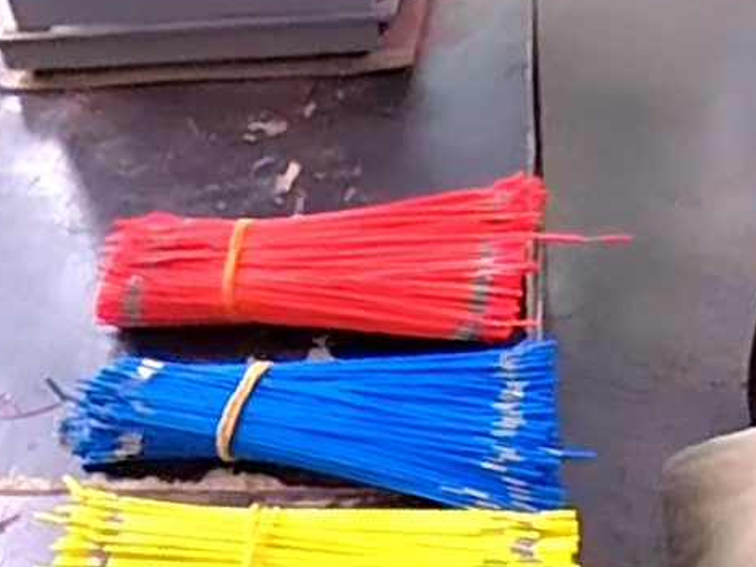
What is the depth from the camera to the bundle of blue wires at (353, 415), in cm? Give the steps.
Edge pixels: (60, 425), (558, 425)
True size parallel to the image plane ≈ 25.1 cm
Size in the image = 558 - 60 = 498 px
Focal length ≈ 1050 px
Distance from the camera = focal length × true size / size in the image = 1050 × 25.1 / 498 = 52.9 cm
